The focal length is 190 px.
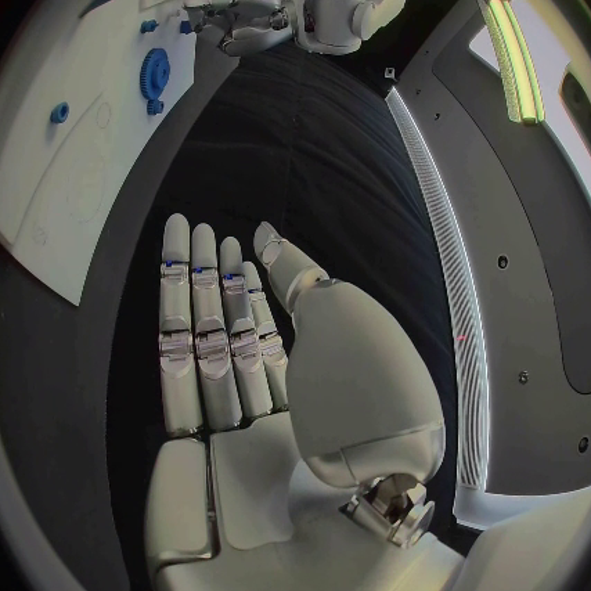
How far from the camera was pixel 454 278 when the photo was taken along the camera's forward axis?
1093 mm

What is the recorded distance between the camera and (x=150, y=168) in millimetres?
240

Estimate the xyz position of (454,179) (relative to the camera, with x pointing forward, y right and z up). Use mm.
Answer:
(1170, 1408, 853)

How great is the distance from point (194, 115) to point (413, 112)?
264.7 centimetres

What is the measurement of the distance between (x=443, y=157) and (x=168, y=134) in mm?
2129

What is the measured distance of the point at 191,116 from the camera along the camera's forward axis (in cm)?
32.7

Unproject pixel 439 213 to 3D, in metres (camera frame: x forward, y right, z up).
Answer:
(1.233, 1.208, 0.566)

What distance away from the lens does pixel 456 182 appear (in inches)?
45.50

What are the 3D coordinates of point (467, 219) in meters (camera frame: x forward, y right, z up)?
(1.061, 1.370, 0.507)

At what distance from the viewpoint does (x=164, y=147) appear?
0.866 ft

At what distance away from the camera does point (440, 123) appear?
130.3 cm

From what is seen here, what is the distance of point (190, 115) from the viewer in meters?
0.318

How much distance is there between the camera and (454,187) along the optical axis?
3.825 ft

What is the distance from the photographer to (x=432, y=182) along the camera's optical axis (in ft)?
4.302
